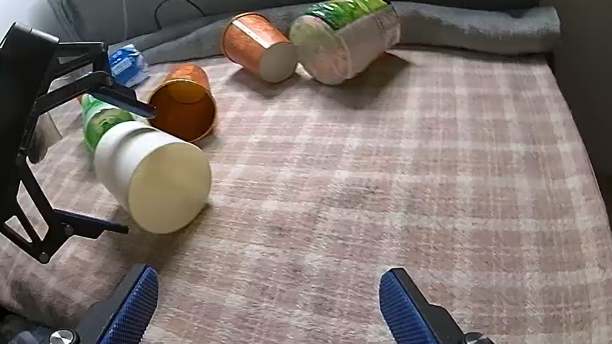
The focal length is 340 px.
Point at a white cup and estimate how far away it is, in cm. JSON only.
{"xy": [155, 175], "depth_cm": 22.8}
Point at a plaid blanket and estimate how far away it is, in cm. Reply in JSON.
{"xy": [448, 167], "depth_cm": 22.6}
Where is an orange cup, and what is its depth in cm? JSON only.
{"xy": [253, 41], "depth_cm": 34.9}
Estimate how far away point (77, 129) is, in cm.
46.8
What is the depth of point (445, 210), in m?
0.20
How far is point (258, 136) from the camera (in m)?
0.32
